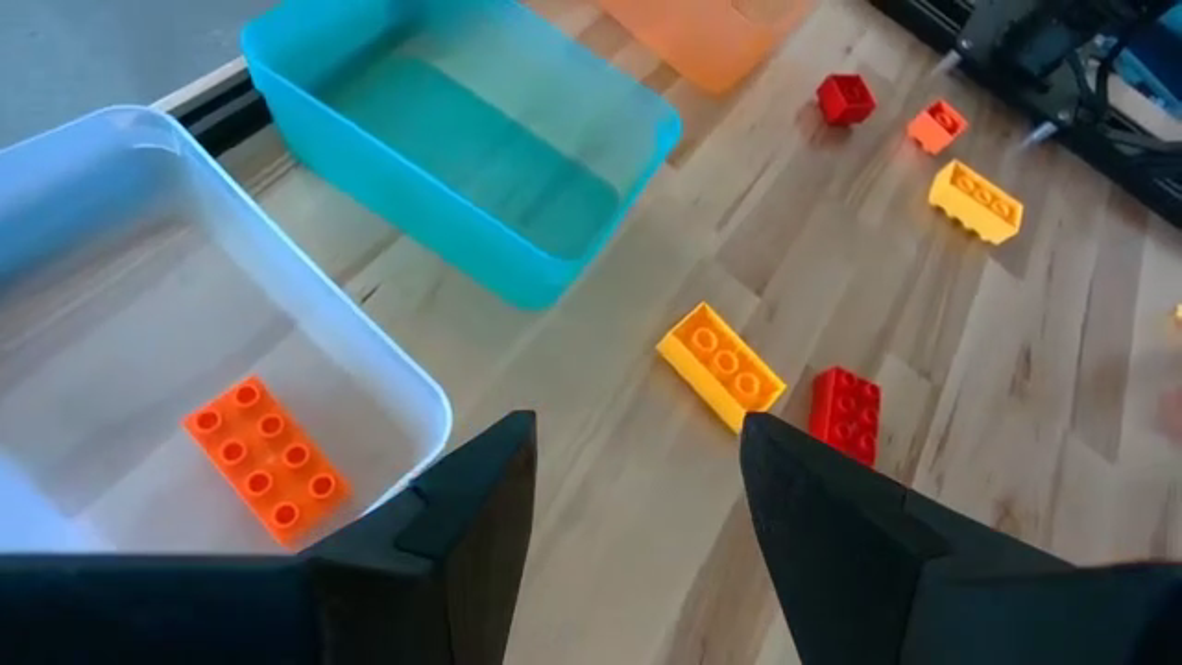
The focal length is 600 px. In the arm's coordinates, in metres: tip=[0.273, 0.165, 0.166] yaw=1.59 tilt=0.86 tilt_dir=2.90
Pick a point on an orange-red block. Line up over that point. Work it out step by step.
Orange-red block: at (277, 470)
Where the gripper would land: (506, 561)
Error right in the image ≈ -0.095 m
Error up in the image ≈ 0.029 m
Image right, in the arm's axes = (cos(yaw), sin(yaw)) = (cos(1.59), sin(1.59)) = (-0.019, 1.000)
Image up, in the arm's axes = (-sin(yaw), cos(yaw)) = (-1.000, -0.019)
Move = error right · image right + error up · image up = -0.095 · (-0.019, 1.000) + 0.029 · (-1.000, -0.019) = (-0.027, -0.096) m
Target = tip + move = (0.273, 0.165) + (-0.027, -0.096) = (0.246, 0.069) m
Length of the move = √((-0.027)² + (-0.096)²) = 0.100 m
Lined up before moving (within 0.02 m)? 0.100 ≥ 0.02, so no
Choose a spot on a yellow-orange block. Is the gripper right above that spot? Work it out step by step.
Yellow-orange block: at (704, 350)
Where the gripper would land: (506, 561)
Error right in the image ≈ 0.096 m
Error up in the image ≈ 0.107 m
Image right, in the arm's axes = (cos(yaw), sin(yaw)) = (cos(1.59), sin(1.59)) = (-0.019, 1.000)
Image up, in the arm's axes = (-sin(yaw), cos(yaw)) = (-1.000, -0.019)
Move = error right · image right + error up · image up = 0.096 · (-0.019, 1.000) + 0.107 · (-1.000, -0.019) = (-0.109, 0.094) m
Target = tip + move = (0.273, 0.165) + (-0.109, 0.094) = (0.164, 0.259) m
Length of the move = √((-0.109)² + 0.094²) = 0.144 m
Lined up (within 0.02 m)? 0.144 ≥ 0.02, so no
